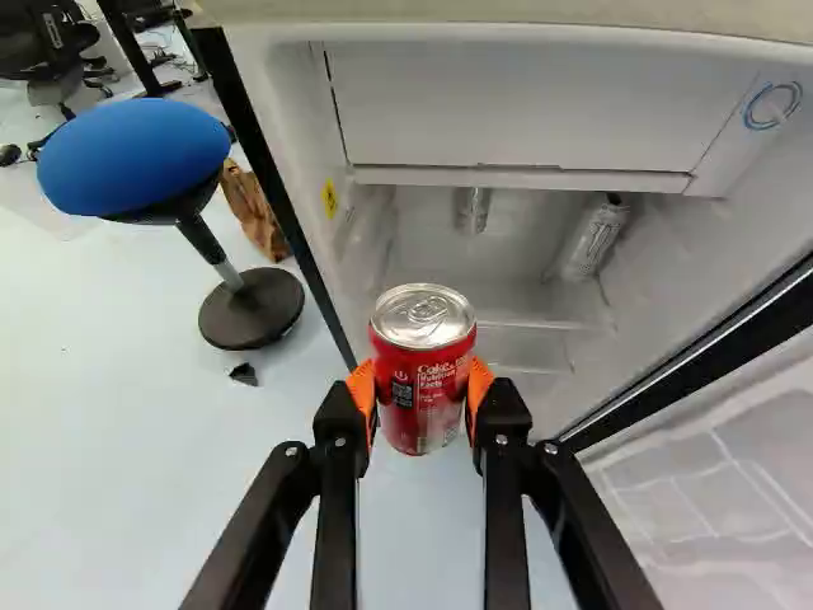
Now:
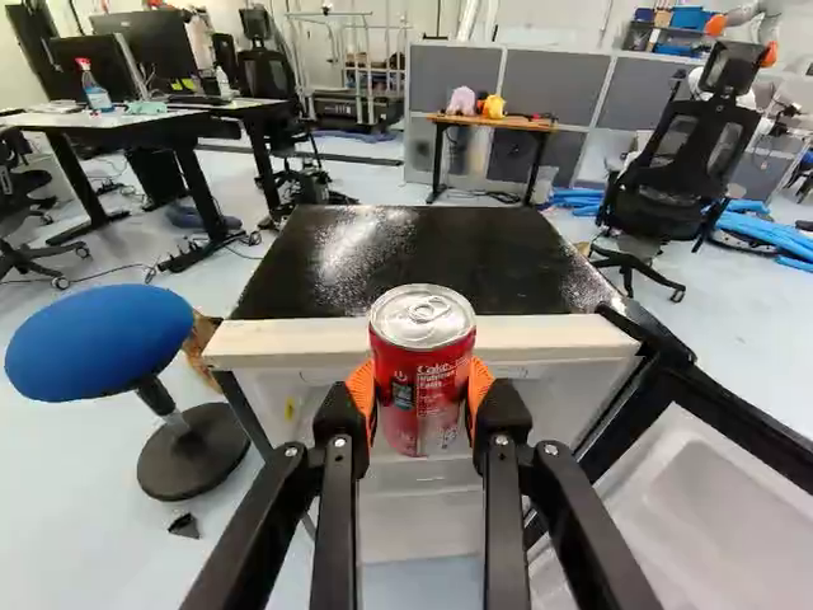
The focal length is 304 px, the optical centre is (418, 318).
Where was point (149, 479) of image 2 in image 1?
[209, 330]
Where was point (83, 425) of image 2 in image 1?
[153, 281]
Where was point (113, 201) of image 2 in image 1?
[166, 73]
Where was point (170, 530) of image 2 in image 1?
[231, 376]
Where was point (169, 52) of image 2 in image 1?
out of view
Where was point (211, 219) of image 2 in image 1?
hidden
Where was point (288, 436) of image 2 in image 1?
[330, 235]
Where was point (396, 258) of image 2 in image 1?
out of view
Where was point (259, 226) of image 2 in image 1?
hidden
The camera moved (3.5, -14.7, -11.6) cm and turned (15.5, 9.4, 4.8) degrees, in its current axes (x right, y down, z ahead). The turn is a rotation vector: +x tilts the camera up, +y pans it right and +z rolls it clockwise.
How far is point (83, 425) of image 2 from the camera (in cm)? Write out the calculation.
Same point in image 1: (153, 281)
Lens distortion: too large to triangulate
Estimated depth ≈ 105.9 cm
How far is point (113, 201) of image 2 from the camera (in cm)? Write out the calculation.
Same point in image 1: (166, 73)
Lens distortion: too large to triangulate
Estimated depth ≈ 268.5 cm
